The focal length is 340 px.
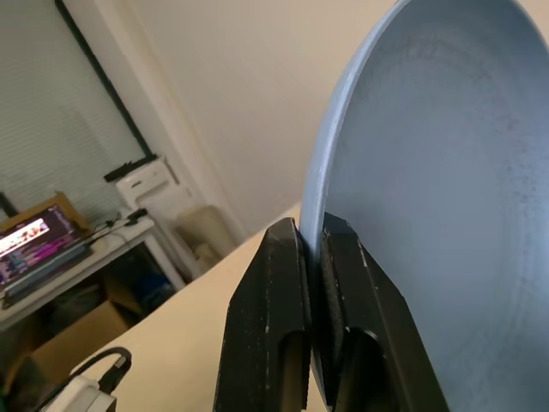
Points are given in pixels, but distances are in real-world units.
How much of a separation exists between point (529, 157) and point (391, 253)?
4.18 inches

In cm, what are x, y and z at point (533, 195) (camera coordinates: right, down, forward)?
(13.6, -0.5, 17.4)

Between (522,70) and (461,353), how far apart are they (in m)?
0.132

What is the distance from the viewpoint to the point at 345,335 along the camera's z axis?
0.200 ft

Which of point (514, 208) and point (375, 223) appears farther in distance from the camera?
point (514, 208)

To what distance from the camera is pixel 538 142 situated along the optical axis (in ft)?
0.556

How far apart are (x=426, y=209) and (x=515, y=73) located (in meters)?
0.081

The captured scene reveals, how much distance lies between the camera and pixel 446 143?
0.149 metres

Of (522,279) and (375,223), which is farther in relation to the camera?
(522,279)

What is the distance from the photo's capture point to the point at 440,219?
14.8cm

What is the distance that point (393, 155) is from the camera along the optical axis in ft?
0.419

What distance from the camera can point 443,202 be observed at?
5.88 inches

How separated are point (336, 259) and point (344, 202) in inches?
1.74

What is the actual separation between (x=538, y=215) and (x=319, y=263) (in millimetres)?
161

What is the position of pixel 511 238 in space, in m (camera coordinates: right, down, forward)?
(0.124, 0.017, 0.172)

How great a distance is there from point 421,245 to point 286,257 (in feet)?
0.301

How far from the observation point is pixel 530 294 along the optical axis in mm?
165

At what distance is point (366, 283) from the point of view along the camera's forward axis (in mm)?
67

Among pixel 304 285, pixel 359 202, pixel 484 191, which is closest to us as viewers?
pixel 304 285

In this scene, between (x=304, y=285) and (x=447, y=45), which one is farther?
(x=447, y=45)

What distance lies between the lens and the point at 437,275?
14.7 centimetres

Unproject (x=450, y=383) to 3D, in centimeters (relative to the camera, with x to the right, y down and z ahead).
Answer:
(7.5, 7.4, 13.9)

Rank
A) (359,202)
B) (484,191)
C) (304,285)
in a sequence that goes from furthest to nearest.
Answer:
(484,191)
(359,202)
(304,285)
